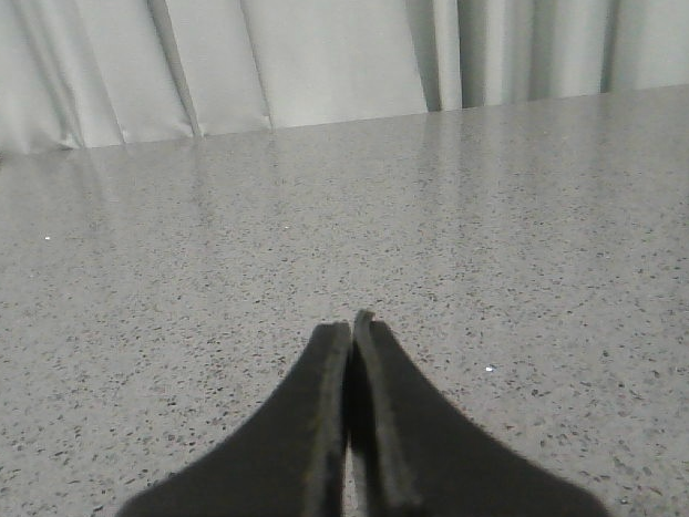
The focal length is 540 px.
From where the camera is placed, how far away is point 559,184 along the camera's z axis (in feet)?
1.340

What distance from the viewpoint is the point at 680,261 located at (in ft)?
0.962

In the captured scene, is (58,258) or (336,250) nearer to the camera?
(336,250)

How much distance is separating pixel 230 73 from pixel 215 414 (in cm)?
49.4

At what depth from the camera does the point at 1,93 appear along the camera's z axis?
63.6cm

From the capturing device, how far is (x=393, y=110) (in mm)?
664

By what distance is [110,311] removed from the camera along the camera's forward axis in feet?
1.018

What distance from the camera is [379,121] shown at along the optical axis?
64.6cm

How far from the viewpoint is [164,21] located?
0.595 metres

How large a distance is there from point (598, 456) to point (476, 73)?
575mm

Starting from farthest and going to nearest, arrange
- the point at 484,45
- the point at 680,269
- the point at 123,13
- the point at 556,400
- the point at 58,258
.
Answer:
the point at 484,45, the point at 123,13, the point at 58,258, the point at 680,269, the point at 556,400

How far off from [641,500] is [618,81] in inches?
26.02

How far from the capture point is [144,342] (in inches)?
10.96

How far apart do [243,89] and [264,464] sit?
0.622 metres

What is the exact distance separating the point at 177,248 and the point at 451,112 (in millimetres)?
403

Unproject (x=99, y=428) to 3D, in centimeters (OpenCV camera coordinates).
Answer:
(-9.9, 6.9, 22.6)

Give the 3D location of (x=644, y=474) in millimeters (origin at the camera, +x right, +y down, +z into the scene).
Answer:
(97, 70, 180)

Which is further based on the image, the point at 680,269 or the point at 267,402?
the point at 680,269

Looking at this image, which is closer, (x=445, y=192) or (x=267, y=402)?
(x=267, y=402)

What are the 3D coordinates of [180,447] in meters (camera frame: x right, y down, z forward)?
(-0.063, 0.072, 0.213)

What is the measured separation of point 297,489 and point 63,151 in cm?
71.5

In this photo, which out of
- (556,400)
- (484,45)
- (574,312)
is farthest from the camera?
(484,45)

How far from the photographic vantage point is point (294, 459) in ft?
0.227
